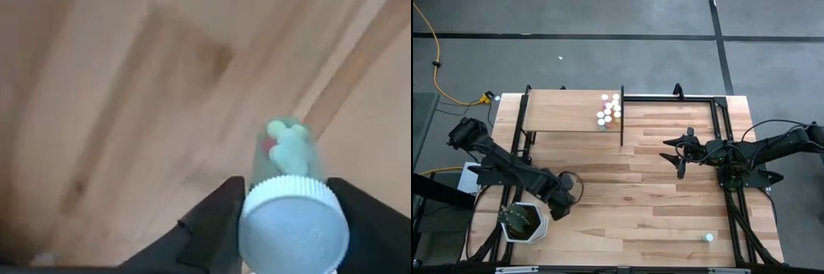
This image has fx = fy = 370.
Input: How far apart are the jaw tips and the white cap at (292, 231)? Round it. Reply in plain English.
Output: The white cap at (292, 231) lies roughly 3 cm from the fingertips.
